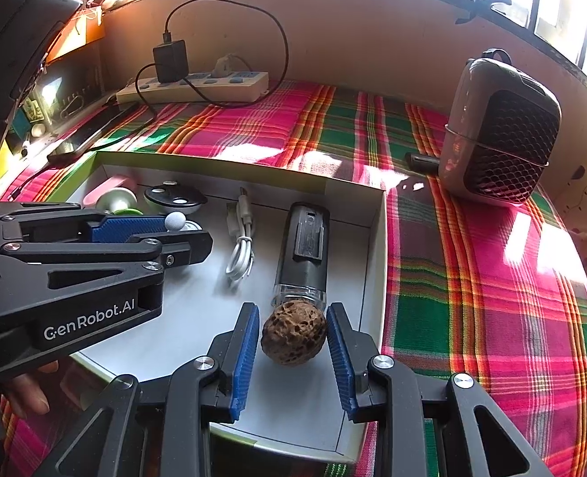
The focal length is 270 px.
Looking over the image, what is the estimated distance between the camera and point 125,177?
18.1cm

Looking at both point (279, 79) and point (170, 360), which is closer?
point (170, 360)

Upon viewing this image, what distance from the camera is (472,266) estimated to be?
0.17m

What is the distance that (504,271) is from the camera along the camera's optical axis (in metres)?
0.17

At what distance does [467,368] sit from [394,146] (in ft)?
0.76

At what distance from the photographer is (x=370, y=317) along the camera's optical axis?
124mm

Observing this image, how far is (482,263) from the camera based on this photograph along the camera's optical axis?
0.17m

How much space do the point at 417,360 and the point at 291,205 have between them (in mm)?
127

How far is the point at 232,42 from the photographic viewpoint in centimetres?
36.7

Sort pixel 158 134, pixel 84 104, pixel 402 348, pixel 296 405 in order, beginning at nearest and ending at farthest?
pixel 296 405 → pixel 402 348 → pixel 158 134 → pixel 84 104

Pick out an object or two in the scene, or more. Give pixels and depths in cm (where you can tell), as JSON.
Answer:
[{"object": "white box", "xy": [373, 265]}, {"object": "walnut", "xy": [294, 334], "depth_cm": 10.4}]

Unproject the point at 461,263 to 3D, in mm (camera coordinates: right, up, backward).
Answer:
(122, -18, -169)

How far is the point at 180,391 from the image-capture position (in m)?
0.06

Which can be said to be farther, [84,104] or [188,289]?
[84,104]

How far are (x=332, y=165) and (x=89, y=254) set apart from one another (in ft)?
0.65

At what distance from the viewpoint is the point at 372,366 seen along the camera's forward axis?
0.246 ft

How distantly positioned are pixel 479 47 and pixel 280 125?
1.154 ft

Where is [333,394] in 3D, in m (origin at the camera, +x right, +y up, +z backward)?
(0.019, -0.075, -0.114)
